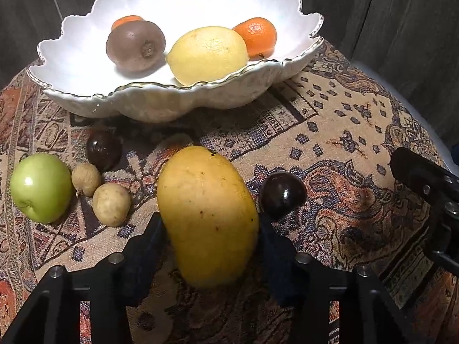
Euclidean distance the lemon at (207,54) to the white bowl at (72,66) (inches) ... 6.0
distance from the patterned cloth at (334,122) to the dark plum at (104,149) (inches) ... 7.3
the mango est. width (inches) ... 1.8
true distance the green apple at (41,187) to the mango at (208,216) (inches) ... 4.1
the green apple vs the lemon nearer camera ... green apple
